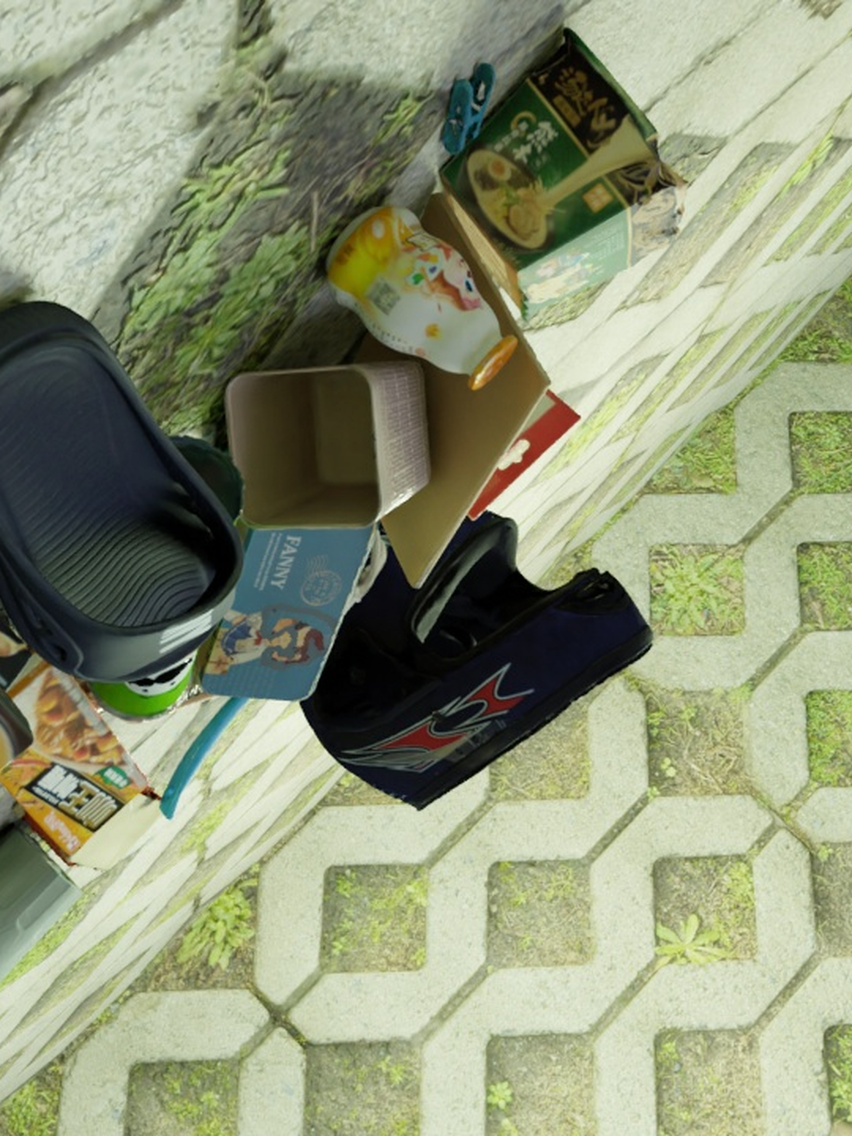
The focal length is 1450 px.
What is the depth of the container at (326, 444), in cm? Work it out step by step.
Edge pixels: (228, 444), (429, 444)
Actual size parallel to the image plane ~ 11.8 cm
Size in pixels = 429 - 228 = 201 px
Depth = focal length * actual size / size in pixels = 1450 * 11.8 / 201 = 85.1 cm
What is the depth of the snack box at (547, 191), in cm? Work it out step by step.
Edge pixels: (520, 78), (633, 266)
Actual size parallel to the image plane ~ 12.7 cm
Size in pixels = sqrt((633 - 520)**2 + (266 - 78)**2) = 219 px
Depth = focal length * actual size / size in pixels = 1450 * 12.7 / 219 = 84.1 cm
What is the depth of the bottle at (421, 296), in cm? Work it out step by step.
Edge pixels: (349, 226), (496, 373)
Actual size parallel to the image plane ~ 11.2 cm
Size in pixels = sqrt((496 - 349)**2 + (373 - 226)**2) = 208 px
Depth = focal length * actual size / size in pixels = 1450 * 11.2 / 208 = 78.1 cm
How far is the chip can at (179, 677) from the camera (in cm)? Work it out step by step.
Edge pixels: (219, 449), (126, 720)
Actual size parallel to the image plane ~ 17.3 cm
Size in pixels = sqrt((219 - 126)**2 + (720 - 449)**2) = 287 px
Depth = focal length * actual size / size in pixels = 1450 * 17.3 / 287 = 87.4 cm
